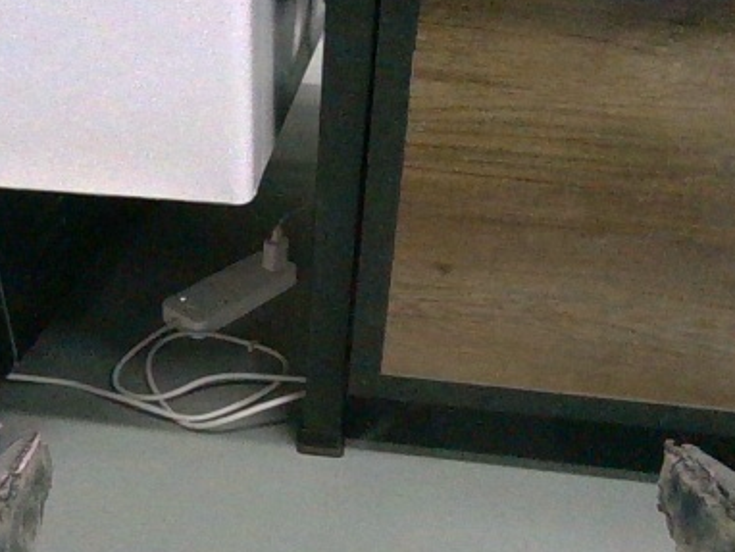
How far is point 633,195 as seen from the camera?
0.668 m

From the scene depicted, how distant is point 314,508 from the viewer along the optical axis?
79.1cm

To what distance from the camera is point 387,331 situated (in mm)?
754

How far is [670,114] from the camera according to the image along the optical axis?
2.075 feet

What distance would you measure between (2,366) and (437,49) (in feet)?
1.946

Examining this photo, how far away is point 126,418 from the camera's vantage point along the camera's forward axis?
88.2cm

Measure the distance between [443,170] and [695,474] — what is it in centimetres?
58.2

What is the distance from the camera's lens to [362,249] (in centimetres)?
70.5

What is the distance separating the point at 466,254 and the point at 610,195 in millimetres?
130

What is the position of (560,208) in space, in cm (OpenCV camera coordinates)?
(16.3, -5.7, 67.9)

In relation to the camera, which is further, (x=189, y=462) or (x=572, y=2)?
(x=189, y=462)

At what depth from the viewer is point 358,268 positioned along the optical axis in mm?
715

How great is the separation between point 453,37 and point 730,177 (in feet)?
0.836

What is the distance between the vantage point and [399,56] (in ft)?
2.024

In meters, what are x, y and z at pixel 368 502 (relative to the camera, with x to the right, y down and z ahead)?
(0.000, 0.239, 0.803)

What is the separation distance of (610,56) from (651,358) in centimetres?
29.3

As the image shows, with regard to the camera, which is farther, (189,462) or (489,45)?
(189,462)

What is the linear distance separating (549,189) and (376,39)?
19.3 cm

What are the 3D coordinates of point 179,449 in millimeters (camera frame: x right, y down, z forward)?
(-213, 197, 848)

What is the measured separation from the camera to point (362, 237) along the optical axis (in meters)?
0.701
